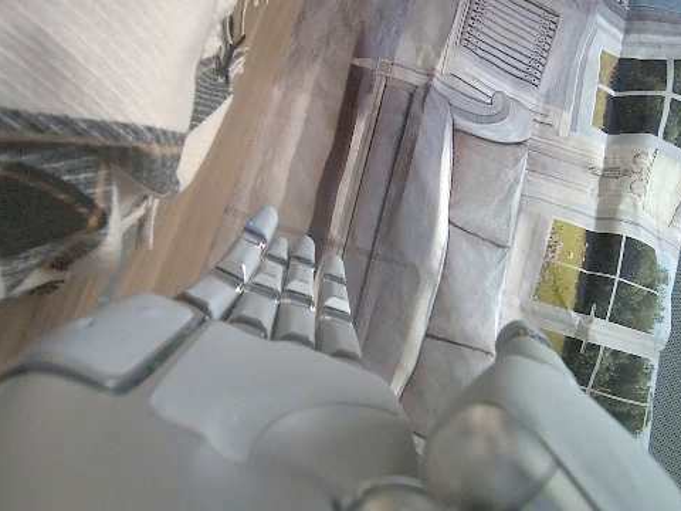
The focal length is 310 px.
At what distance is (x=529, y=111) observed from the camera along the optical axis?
2.128 feet

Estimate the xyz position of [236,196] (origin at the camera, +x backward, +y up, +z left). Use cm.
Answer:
(-53.4, 9.3, 18.1)

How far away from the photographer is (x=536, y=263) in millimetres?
614

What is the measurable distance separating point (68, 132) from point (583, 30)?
0.893 meters

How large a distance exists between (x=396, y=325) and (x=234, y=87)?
16.01 inches

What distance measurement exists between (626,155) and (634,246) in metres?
0.163

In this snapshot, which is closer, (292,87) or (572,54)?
(292,87)

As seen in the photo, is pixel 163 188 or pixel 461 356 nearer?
pixel 163 188

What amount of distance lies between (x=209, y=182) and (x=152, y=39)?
29.7 centimetres

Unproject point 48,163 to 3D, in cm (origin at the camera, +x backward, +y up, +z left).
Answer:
(-11.2, 3.2, 11.0)

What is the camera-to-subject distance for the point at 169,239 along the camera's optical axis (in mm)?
340

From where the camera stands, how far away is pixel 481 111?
615 mm

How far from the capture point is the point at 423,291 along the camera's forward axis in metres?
0.543

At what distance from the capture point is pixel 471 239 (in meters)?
0.593

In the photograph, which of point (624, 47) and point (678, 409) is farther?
point (624, 47)

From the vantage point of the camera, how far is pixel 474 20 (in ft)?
2.004

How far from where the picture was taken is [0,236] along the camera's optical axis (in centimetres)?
8.6

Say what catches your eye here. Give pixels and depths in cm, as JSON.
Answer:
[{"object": "scarf", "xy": [17, 129], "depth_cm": 9.9}]
